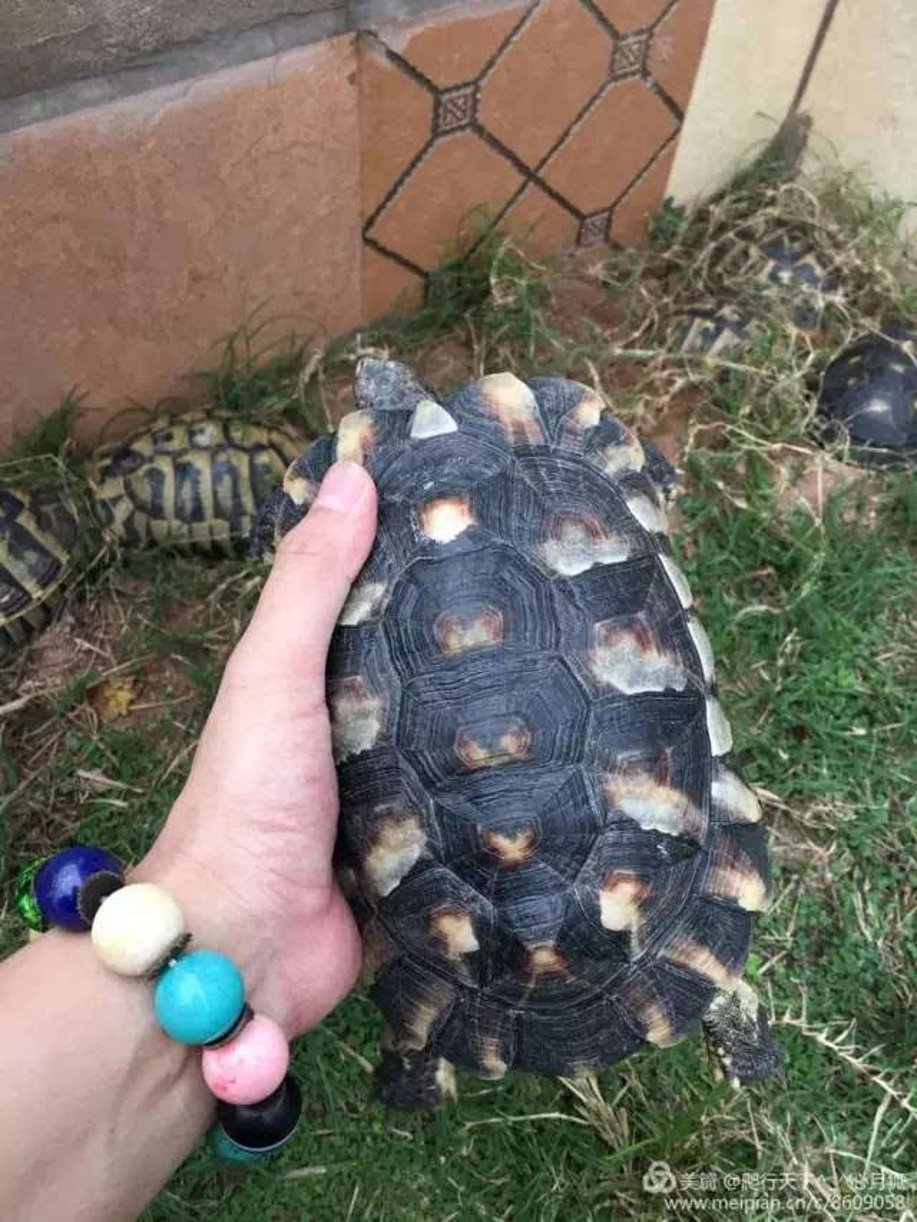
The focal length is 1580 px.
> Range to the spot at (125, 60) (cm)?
43.6cm
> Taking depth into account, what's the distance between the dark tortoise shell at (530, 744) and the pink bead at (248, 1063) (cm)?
9.2cm
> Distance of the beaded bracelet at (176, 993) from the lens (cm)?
33.2cm
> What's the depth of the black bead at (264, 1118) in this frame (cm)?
34.9cm
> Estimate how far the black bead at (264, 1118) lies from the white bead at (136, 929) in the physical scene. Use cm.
5.4cm
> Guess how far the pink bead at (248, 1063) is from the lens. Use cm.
34.2cm
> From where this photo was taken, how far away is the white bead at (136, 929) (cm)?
33.3cm
